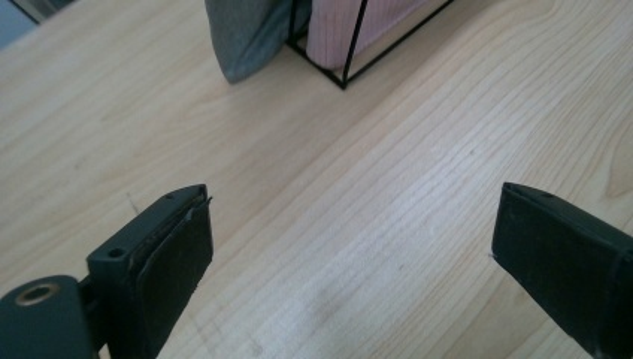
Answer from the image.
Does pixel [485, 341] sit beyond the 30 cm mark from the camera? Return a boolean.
False
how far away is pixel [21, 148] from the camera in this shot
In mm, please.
It's about 266 mm away.
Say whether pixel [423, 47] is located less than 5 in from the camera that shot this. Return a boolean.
False
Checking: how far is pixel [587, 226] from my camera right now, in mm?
The camera is 67 mm from pixel [587, 226].
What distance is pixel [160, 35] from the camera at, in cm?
29.3 cm, roughly.
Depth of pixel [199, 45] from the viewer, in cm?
I'd say 27.7 cm.
